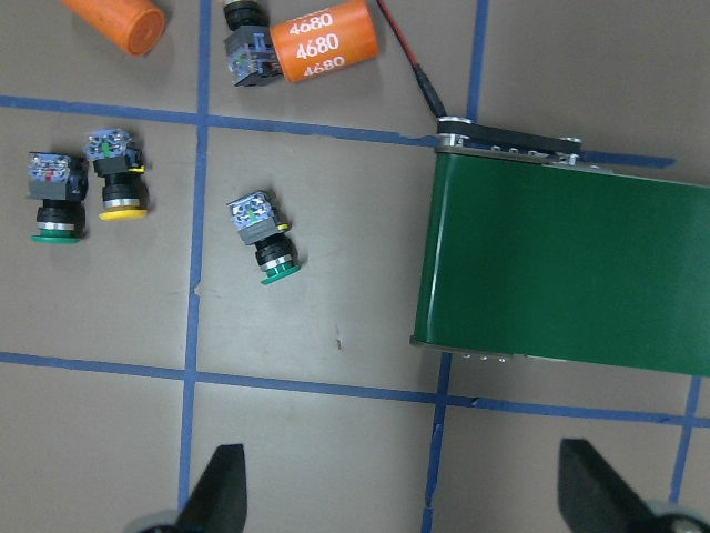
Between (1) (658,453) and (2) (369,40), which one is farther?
(1) (658,453)

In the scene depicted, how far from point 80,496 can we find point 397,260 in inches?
15.36

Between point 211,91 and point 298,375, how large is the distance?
0.892 feet

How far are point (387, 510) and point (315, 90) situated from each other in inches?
15.97

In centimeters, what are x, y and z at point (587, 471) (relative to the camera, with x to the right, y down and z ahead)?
(5.6, 5.0, 12.6)

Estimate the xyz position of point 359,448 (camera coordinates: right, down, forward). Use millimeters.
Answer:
(2, 174, 500)

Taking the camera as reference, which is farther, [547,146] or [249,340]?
[249,340]

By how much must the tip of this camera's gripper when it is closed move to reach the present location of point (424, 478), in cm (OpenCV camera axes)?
(5.2, 14.8, 34.3)

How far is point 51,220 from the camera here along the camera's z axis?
44.3 centimetres

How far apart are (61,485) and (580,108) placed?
1.995ft

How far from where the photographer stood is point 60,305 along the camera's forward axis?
1.582 ft

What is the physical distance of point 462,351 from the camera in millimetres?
409

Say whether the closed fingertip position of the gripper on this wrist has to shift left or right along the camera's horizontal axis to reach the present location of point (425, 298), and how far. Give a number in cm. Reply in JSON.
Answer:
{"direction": "right", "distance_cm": 4.1}

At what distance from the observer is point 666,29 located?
1.470ft

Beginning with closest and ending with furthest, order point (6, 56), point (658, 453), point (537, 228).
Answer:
point (537, 228) → point (6, 56) → point (658, 453)

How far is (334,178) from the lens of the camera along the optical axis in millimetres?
466

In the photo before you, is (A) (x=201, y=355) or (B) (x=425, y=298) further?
(A) (x=201, y=355)

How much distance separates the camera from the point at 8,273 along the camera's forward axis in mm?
479

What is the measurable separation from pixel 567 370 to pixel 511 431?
0.079m

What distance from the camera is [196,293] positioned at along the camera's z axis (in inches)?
18.91

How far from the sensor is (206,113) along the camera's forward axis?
18.09 inches

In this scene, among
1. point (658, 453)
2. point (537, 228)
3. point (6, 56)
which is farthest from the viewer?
point (658, 453)

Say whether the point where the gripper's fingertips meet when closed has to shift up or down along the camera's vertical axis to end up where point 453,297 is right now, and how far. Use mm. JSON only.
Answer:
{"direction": "up", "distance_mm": 35}

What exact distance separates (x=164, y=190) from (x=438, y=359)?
298 mm

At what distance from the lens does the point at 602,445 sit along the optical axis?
1.635 feet

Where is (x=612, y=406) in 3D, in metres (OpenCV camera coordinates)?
(0.244, 0.133, 0.493)

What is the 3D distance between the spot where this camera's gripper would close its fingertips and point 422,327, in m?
0.252
